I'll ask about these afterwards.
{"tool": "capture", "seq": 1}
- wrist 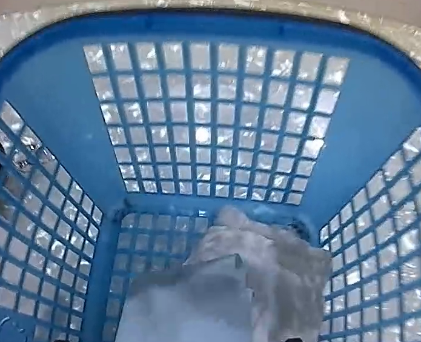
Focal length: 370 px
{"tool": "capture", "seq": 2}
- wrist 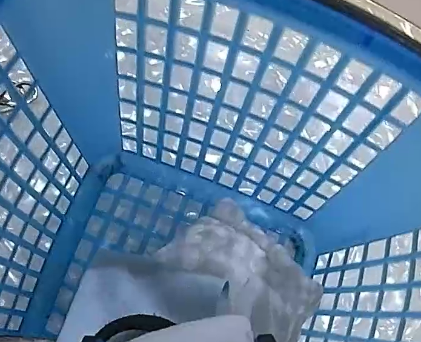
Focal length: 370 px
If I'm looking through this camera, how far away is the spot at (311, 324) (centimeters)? 17.1cm
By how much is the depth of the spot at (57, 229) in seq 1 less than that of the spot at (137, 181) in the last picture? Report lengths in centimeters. 2.9cm
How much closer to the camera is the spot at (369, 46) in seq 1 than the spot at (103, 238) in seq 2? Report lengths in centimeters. 5.5cm
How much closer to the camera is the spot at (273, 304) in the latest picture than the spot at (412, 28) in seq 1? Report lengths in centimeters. 19.0cm
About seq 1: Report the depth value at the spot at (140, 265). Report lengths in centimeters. 21.8cm
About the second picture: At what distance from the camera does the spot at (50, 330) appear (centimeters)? 16.8cm
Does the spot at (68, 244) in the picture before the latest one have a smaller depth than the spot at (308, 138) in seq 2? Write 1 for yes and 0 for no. 0
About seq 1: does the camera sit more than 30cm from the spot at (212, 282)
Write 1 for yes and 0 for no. 0
